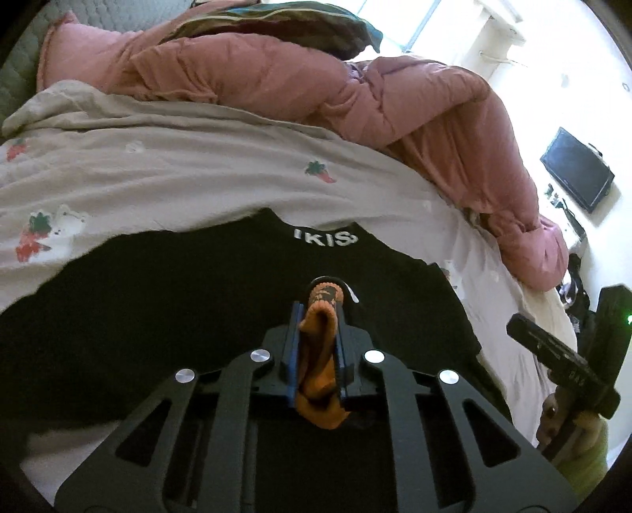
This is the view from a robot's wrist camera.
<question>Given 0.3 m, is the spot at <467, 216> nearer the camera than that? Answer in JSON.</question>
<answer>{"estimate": false}</answer>
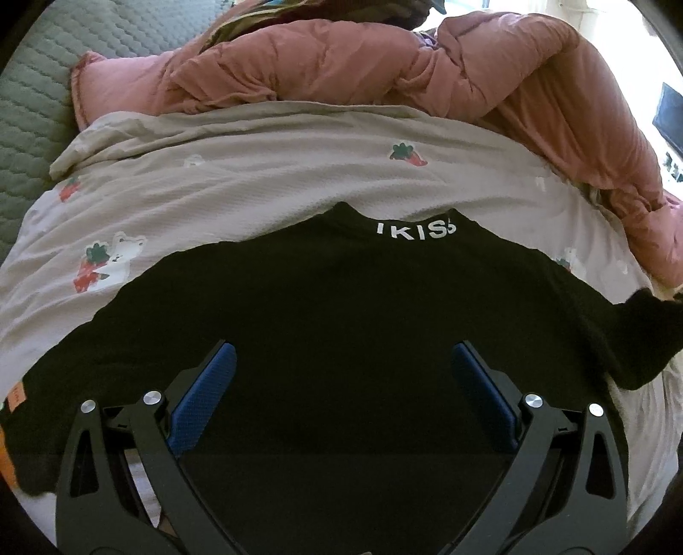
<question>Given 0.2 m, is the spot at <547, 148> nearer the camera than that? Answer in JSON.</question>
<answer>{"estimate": false}</answer>
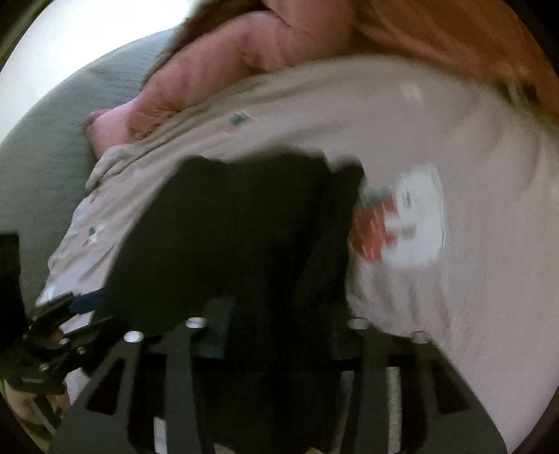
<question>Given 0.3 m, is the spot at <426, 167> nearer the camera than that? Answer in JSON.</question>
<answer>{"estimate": true}</answer>
